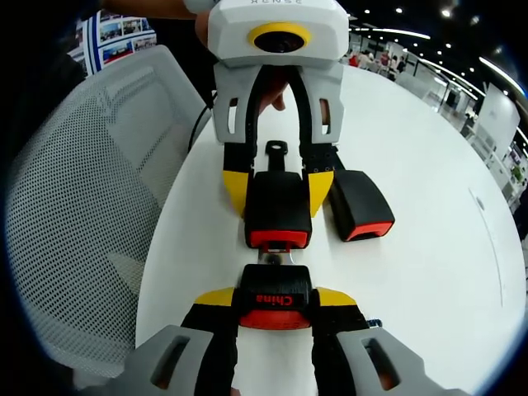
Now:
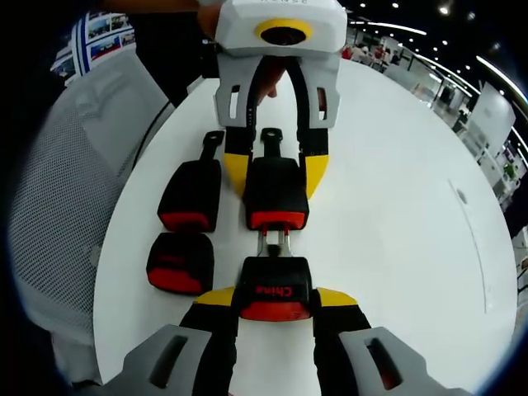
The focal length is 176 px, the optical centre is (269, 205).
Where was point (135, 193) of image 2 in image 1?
[186, 200]
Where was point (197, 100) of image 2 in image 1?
hidden
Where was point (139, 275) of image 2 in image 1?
hidden
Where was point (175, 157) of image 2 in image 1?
hidden
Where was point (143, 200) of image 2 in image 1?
[199, 209]
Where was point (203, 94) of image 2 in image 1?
hidden
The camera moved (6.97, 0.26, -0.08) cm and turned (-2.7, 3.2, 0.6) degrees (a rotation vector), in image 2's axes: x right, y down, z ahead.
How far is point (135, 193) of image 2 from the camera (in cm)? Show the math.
In image 1: (186, 200)
Lens distortion: too large to triangulate
Depth ~ 18.0 cm
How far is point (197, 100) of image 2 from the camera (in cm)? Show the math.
In image 1: hidden, so can't triangulate
Depth ~ 32.4 cm
